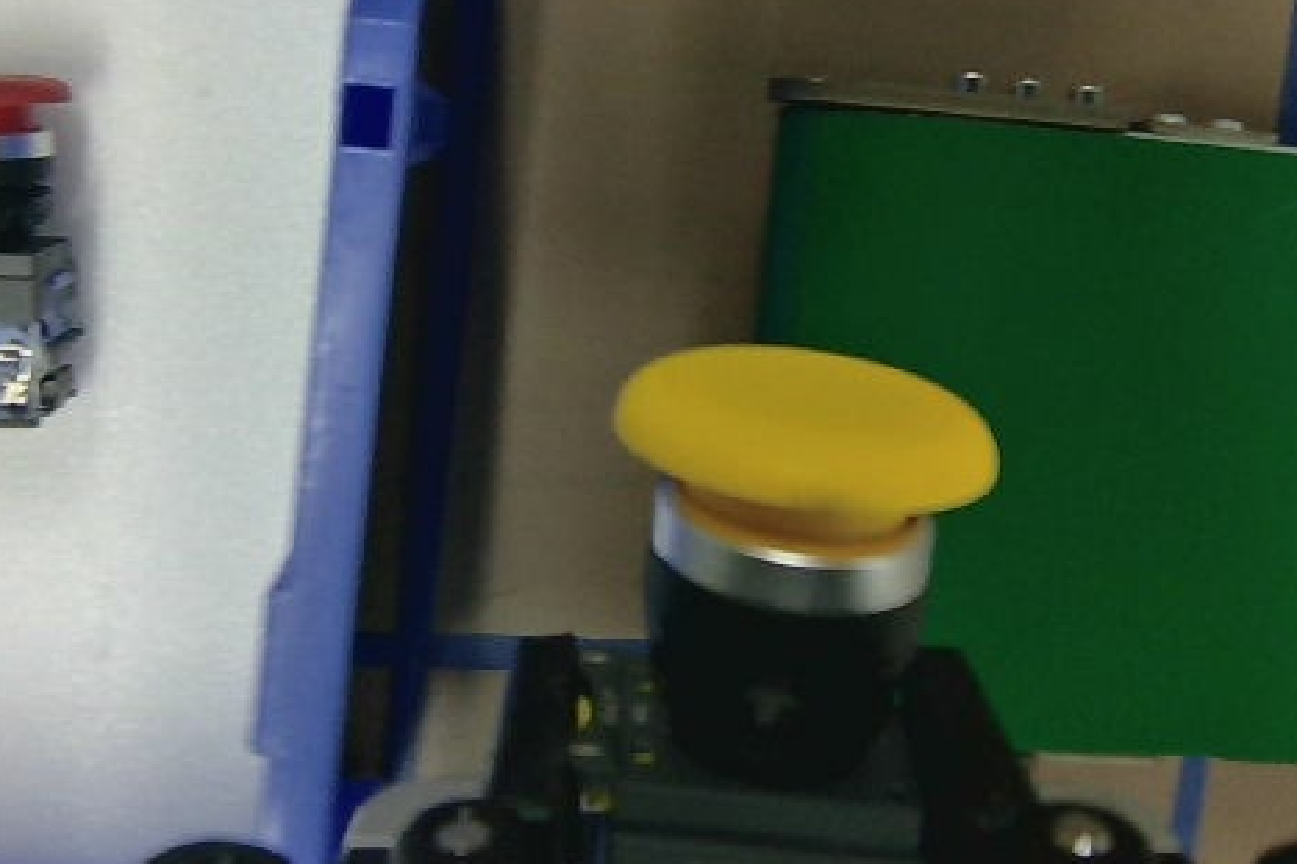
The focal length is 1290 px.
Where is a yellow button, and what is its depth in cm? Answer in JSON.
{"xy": [826, 437], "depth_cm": 13.5}
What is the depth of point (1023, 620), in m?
0.314
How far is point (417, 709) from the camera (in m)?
0.367
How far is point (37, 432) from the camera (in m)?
0.316
